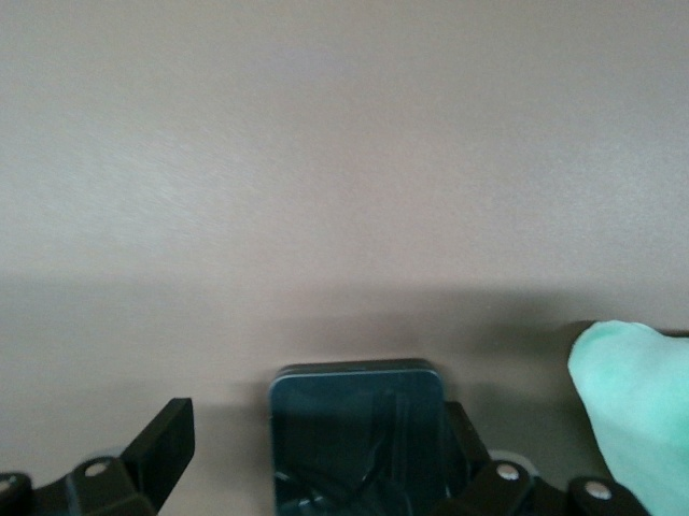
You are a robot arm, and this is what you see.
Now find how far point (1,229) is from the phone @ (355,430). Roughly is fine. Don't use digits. one hundred seventy-four millimetres
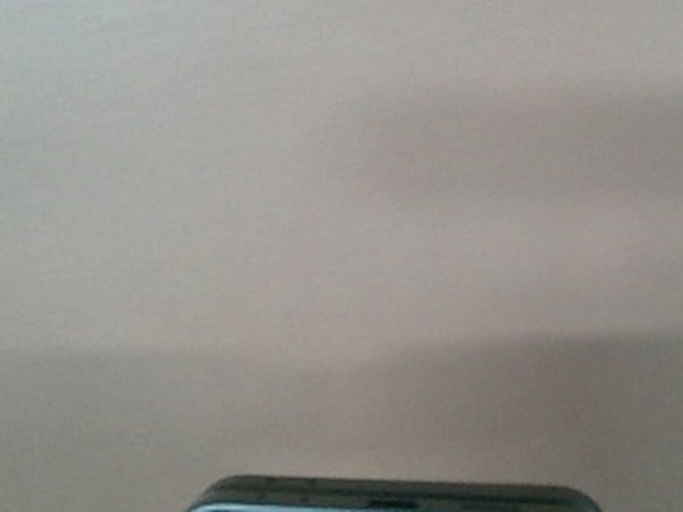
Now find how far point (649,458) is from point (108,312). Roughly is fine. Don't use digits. one hundred seventy-nine millimetres
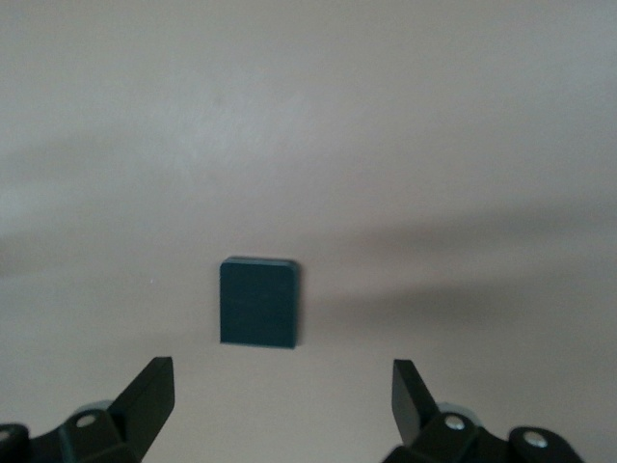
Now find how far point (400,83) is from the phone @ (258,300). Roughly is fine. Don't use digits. two hundred twenty-eight millimetres
